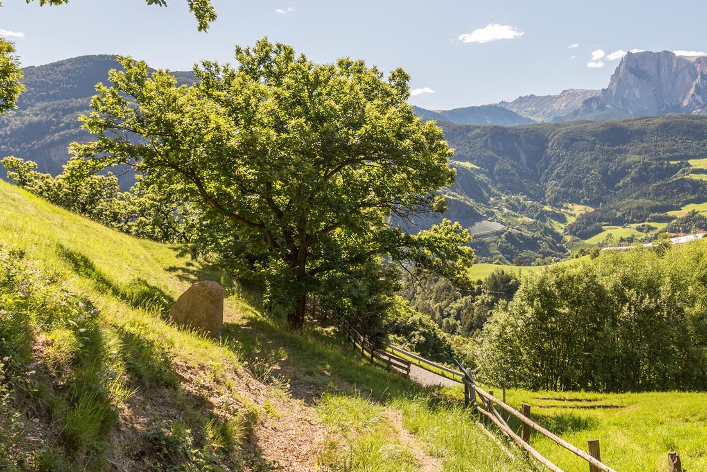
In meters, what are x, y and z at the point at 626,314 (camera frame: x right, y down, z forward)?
(20.89, 5.82, 33.86)

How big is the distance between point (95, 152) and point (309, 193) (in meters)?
7.98

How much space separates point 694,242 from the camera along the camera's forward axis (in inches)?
1604

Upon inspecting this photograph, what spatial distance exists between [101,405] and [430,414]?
7.96 meters

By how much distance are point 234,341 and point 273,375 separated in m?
1.64

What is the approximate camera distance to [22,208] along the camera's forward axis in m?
16.6

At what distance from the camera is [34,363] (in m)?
5.01

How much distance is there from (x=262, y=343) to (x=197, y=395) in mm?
7468

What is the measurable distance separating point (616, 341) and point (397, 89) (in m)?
26.8

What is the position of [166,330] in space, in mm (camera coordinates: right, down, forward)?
(-3440, 1708, 9053)

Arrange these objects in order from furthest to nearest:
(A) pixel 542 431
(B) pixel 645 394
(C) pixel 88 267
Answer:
(B) pixel 645 394, (C) pixel 88 267, (A) pixel 542 431

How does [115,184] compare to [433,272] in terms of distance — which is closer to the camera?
[433,272]

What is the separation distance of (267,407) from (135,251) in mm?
16173

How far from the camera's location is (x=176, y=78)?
18820mm

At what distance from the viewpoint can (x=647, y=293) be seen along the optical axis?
3396 cm

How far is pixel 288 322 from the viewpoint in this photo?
20.4 meters

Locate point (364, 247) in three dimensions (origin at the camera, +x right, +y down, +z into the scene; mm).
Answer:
(559, 358, 19107)

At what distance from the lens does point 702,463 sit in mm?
11759

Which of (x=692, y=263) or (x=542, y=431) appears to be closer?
(x=542, y=431)

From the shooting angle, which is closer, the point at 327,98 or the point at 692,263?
the point at 327,98

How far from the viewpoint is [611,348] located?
112 ft

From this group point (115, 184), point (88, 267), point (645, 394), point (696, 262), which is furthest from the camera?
point (115, 184)

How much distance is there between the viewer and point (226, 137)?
16.2 metres
